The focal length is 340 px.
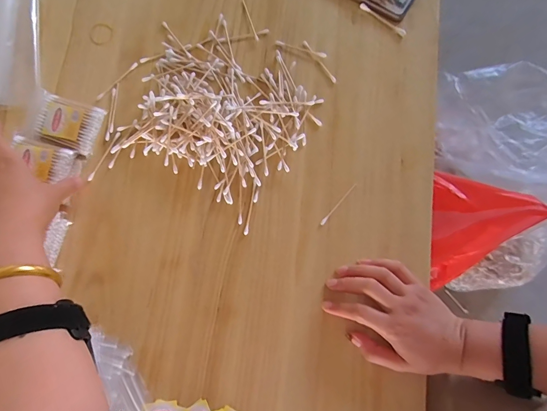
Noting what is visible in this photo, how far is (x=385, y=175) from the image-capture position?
0.451m

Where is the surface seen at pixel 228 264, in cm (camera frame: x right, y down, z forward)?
(-5.6, 7.1, 41.2)

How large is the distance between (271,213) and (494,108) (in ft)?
2.340

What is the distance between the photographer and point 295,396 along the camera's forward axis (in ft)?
1.303

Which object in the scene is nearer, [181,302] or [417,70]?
[181,302]

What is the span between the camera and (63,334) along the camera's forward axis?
235mm

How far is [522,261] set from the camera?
80.9 centimetres

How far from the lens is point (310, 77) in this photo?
456 mm

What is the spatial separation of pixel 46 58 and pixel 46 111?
97 millimetres

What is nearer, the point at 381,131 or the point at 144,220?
the point at 144,220

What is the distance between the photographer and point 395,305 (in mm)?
384

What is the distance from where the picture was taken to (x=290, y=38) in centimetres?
46.8

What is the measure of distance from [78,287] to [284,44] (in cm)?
40.9

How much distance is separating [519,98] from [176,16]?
0.772 metres

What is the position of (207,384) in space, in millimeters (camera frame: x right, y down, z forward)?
(-77, 204, 388)

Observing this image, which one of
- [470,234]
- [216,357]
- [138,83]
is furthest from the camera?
[470,234]

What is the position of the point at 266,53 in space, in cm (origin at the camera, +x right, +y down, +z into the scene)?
(-1.1, -20.7, 46.0)

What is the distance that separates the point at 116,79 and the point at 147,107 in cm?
6.9

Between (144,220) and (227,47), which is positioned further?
(227,47)

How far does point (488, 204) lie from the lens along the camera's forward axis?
592 mm

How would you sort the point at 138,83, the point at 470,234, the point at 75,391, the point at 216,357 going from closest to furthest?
the point at 75,391
the point at 216,357
the point at 138,83
the point at 470,234

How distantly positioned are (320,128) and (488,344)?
297mm

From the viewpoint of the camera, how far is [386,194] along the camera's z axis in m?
0.447
